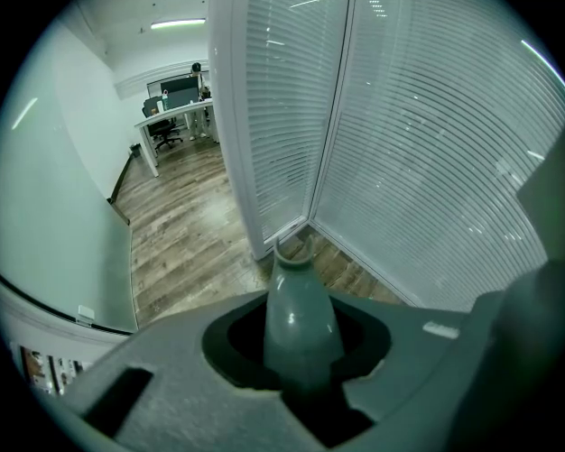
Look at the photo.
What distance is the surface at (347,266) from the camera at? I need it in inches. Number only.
32.6
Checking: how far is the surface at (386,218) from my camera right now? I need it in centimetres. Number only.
57.5
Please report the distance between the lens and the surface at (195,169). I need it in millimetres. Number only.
1620
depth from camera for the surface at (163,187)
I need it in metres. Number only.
1.366
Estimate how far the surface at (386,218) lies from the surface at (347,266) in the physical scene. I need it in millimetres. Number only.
406
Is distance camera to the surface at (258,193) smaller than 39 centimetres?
No.
